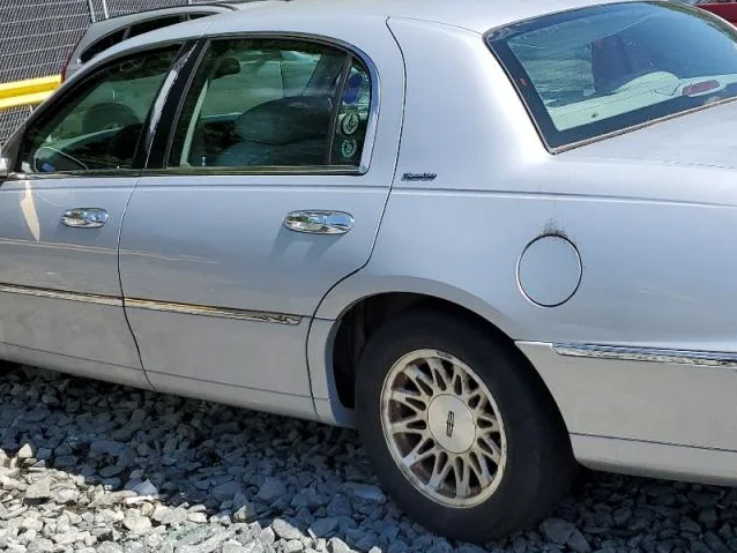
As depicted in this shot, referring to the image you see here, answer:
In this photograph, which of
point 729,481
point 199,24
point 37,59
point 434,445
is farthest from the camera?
point 37,59

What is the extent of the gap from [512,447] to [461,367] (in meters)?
0.27

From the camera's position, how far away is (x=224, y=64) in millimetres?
4133

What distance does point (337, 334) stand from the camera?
3.63m

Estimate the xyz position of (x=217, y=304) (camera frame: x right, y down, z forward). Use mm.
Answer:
(-487, 92, 3850)

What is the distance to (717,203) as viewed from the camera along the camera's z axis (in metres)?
2.78

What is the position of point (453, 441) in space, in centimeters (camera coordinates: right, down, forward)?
(25, 49, 338)

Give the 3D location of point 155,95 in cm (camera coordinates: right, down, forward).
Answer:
(-76, -65, 429)

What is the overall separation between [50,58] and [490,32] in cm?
1246

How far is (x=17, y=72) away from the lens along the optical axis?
14539mm

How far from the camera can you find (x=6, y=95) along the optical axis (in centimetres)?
1270

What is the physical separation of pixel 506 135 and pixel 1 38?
39.8 ft

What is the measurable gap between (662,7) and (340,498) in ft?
6.83

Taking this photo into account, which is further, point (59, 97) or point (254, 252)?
point (59, 97)

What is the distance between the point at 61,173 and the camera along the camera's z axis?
4.57 m

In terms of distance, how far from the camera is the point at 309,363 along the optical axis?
368cm

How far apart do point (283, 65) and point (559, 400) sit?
157cm

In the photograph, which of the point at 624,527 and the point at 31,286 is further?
the point at 31,286

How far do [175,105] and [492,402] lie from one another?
67.2 inches

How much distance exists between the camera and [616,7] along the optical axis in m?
3.94

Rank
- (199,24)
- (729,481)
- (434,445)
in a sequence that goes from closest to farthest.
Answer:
(729,481), (434,445), (199,24)

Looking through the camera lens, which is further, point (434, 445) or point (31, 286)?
point (31, 286)

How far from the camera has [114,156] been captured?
4.40m
